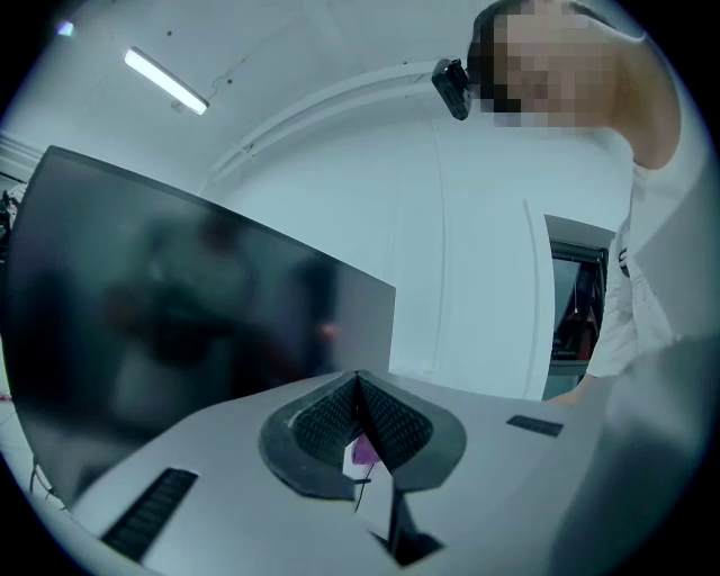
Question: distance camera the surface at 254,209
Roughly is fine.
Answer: 177 cm.

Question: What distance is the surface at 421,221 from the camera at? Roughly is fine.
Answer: 97 cm.

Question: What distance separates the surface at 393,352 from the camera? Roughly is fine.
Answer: 91 cm.

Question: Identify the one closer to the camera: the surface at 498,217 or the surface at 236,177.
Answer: The surface at 498,217.

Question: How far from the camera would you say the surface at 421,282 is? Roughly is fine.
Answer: 92 cm.

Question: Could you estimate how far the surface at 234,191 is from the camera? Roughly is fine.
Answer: 220 cm.

